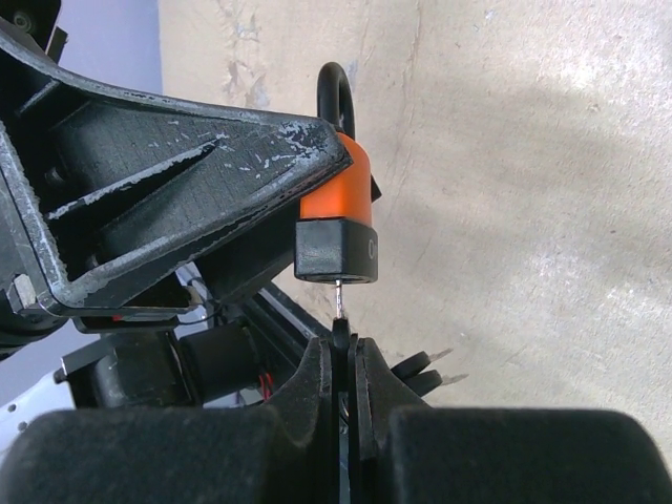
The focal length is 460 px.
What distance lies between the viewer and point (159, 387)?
13.34 inches

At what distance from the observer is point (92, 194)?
0.124 meters

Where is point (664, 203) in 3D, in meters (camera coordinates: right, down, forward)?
(0.116, -0.017, 0.155)

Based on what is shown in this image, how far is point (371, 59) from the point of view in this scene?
25.8cm

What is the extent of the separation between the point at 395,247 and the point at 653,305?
0.447ft

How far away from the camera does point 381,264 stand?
0.281 meters

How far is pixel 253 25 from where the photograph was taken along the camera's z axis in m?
0.352

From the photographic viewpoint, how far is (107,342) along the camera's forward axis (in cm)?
34.6

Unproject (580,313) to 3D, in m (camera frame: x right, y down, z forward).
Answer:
(0.102, 0.026, 0.186)

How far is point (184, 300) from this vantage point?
16.8 cm

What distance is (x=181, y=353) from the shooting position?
14.66 inches

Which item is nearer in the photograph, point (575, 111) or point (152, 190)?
point (152, 190)

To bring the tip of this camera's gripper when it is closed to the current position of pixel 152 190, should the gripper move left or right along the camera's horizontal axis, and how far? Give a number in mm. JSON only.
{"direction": "left", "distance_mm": 56}

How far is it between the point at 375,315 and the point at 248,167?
188mm

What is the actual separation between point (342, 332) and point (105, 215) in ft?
0.247

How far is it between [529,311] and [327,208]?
4.95 inches

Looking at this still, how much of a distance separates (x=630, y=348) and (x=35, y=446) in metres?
0.197

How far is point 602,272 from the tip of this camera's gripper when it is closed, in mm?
108

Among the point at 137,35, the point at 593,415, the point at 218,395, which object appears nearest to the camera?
the point at 593,415

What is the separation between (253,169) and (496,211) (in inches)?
5.08

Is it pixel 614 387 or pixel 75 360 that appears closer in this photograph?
pixel 614 387

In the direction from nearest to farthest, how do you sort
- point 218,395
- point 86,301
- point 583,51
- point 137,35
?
point 86,301, point 583,51, point 218,395, point 137,35

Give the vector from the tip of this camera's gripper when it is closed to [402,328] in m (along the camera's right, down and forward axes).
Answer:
(0.037, 0.018, 0.128)

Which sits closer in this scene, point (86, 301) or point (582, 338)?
point (86, 301)

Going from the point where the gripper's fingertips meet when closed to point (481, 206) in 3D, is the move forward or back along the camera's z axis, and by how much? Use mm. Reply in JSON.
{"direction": "forward", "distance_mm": 68}

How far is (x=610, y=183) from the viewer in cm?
16.8

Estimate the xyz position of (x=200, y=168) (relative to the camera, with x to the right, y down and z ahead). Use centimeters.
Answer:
(-3.8, -2.3, 13.0)
